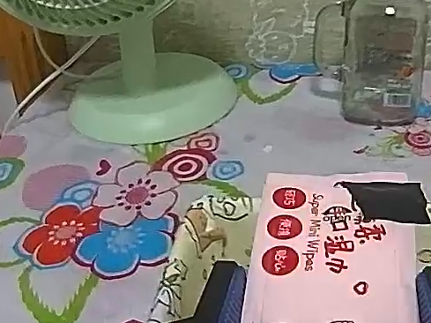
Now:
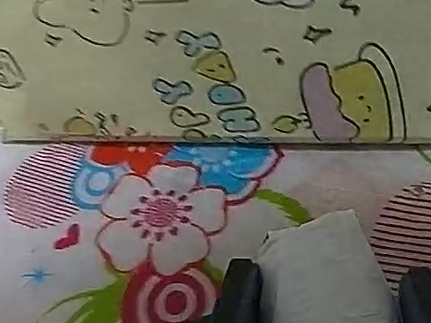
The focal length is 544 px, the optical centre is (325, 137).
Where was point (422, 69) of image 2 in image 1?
out of view
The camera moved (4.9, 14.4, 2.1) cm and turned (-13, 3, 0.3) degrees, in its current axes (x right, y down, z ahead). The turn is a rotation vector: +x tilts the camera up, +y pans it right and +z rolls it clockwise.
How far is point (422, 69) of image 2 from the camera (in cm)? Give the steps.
Match in image 1: out of view, so can't triangulate
Depth by eye ≈ 15.9 cm
